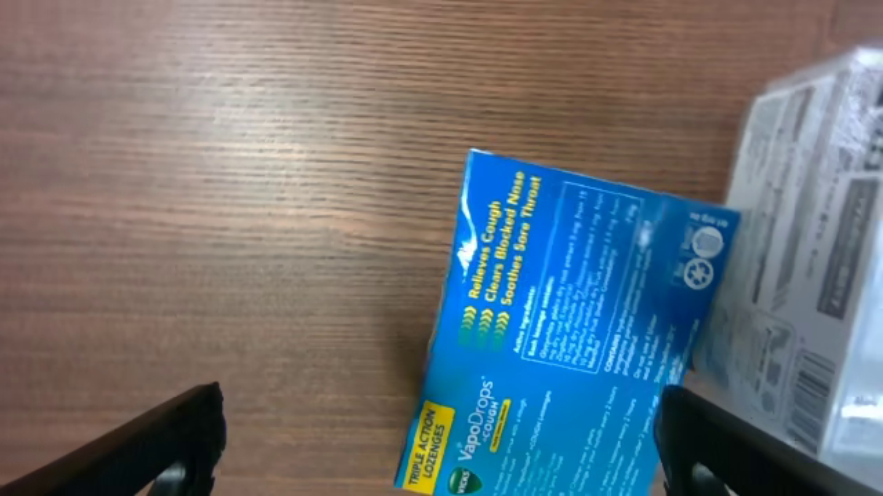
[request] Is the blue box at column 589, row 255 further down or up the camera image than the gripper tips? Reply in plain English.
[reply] The blue box at column 589, row 255 is further up in the camera image.
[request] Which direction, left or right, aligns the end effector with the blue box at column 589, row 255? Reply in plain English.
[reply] right
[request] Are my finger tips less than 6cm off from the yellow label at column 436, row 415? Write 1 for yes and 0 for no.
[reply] 1
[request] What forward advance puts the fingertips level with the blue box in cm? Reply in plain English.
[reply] 4.5cm or so.
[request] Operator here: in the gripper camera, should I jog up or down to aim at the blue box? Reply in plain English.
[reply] In the picture, up.
